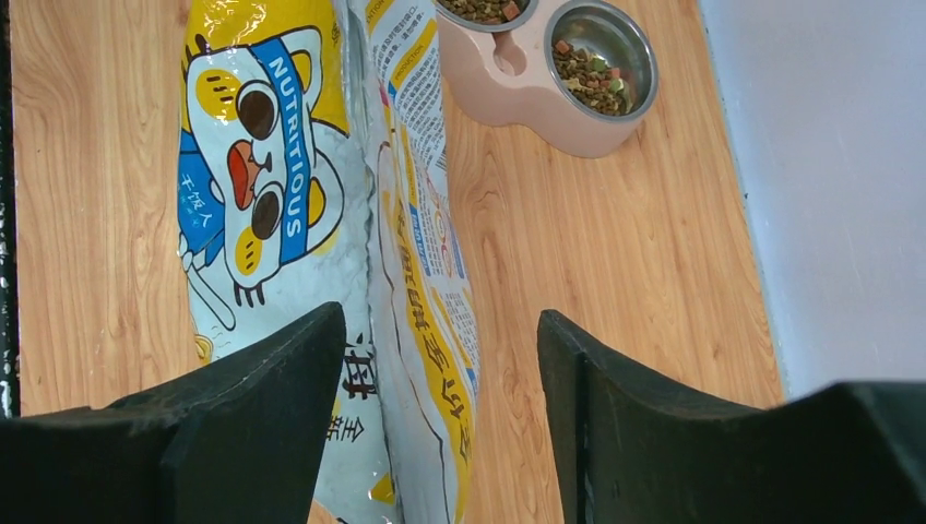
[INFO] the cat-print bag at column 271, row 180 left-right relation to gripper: left
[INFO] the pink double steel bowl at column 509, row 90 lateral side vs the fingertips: right
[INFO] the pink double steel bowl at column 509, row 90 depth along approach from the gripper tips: 31.2 centimeters
